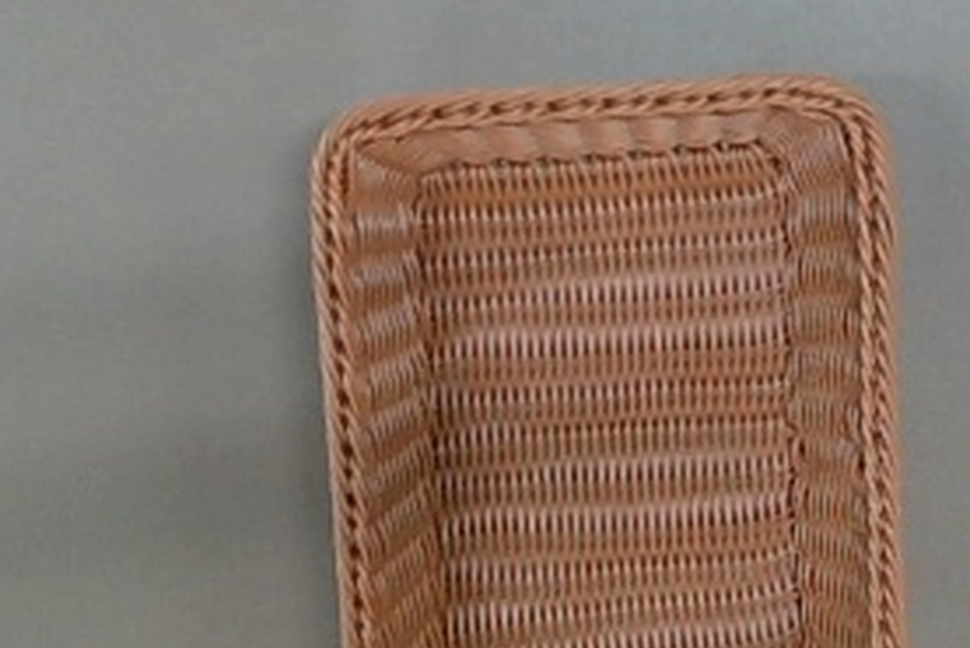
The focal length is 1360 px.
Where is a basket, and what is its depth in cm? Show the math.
Position in the image: (607, 299)
Edges: (333, 484), (893, 454)
Span in the image = sqrt((893 - 333)^2 + (484 - 454)^2) = 561 px
Physical span ≈ 23.8 cm
Distance from the camera = focal length * physical span / span in the image = 1360 * 23.8 / 561 = 57.7 cm
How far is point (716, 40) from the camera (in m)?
0.624
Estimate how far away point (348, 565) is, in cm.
56.6
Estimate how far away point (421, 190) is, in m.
0.623
